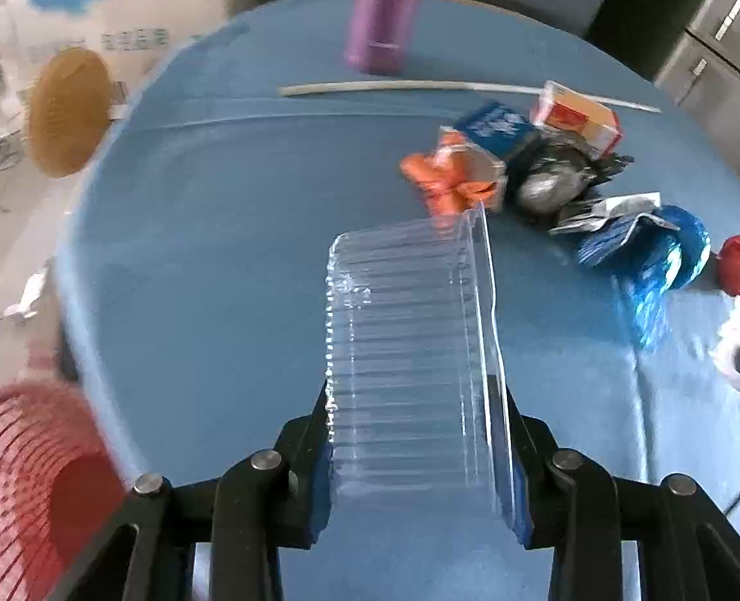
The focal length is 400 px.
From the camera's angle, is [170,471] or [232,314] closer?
[170,471]

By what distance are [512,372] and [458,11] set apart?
565mm

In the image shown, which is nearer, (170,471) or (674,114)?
(170,471)

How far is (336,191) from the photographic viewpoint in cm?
27.1

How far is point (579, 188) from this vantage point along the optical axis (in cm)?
24.1

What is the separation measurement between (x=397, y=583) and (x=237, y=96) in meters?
0.380

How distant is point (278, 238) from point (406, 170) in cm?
10.9

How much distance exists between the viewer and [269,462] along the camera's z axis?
0.257 feet

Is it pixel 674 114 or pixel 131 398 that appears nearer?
pixel 131 398

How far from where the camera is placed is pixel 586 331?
9.69 inches

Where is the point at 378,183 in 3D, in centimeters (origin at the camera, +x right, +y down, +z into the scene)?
(0.5, -8.5, 28.1)

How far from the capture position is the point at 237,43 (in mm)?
362

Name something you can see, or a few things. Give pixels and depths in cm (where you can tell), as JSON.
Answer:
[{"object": "clear plastic tray", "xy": [412, 357]}, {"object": "desk", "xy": [217, 260], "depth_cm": 23.4}, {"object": "red basket", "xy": [23, 498]}]

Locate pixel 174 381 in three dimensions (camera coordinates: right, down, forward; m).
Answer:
(-0.108, 0.045, 0.197)

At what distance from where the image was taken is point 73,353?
201mm

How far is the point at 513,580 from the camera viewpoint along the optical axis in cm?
16.7

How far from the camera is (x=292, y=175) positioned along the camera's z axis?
0.273 metres

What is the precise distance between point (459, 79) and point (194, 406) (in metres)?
0.394
